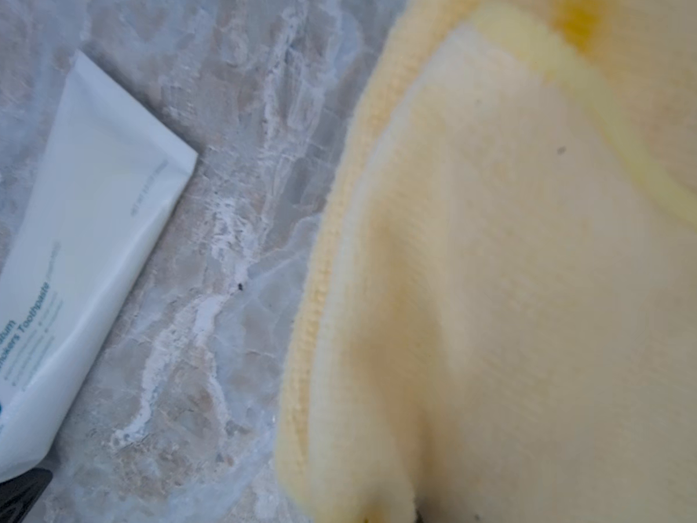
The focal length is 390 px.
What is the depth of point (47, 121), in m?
0.138
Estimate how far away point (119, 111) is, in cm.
12.9
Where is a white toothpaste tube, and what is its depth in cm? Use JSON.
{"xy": [116, 165], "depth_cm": 13.5}
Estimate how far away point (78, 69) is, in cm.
12.9
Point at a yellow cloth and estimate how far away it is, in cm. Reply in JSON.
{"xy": [553, 151], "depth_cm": 6.7}
